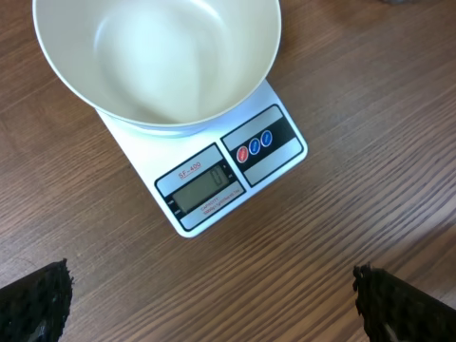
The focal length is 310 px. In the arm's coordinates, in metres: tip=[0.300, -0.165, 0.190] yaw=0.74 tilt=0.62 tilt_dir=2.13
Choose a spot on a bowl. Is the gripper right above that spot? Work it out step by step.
Bowl: at (155, 57)
Where the gripper would land: (192, 239)
Offset right in the picture ≈ -0.039 m
Offset up in the picture ≈ 0.157 m
Picture right, in the arm's axes = (cos(yaw), sin(yaw)) = (cos(0.74), sin(0.74)) = (0.738, 0.674)
Picture up, in the arm's axes = (-sin(yaw), cos(yaw)) = (-0.674, 0.738)
Move = offset right · picture right + offset up · picture up = -0.039 · (0.738, 0.674) + 0.157 · (-0.674, 0.738) = (-0.135, 0.090) m
New position = tip + move = (0.300, -0.165) + (-0.135, 0.090) = (0.165, -0.075) m
Distance to move = √((-0.135)² + 0.090²) = 0.162 m
Lined up (within 0.02 m)? 0.162 ≥ 0.02, so no
